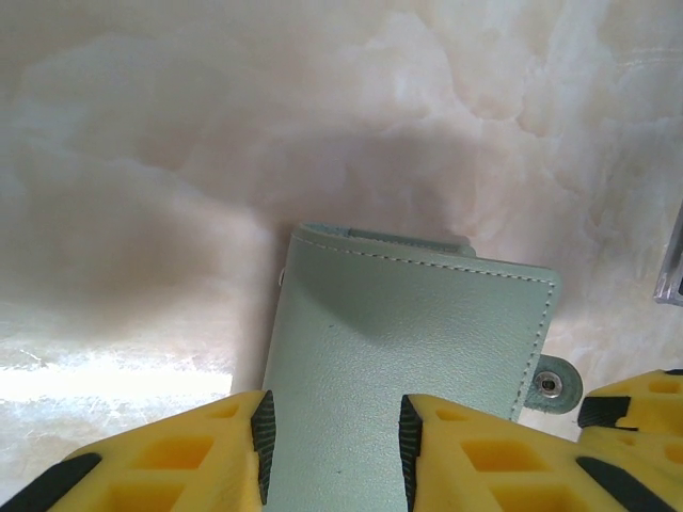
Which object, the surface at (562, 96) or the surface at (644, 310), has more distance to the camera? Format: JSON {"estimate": "surface at (644, 310)"}
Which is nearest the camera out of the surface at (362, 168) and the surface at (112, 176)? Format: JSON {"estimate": "surface at (112, 176)"}
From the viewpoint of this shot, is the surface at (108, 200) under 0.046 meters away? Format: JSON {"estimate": false}
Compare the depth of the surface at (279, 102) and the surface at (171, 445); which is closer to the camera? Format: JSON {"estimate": "surface at (171, 445)"}
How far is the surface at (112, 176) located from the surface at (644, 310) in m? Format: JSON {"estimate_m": 0.301}
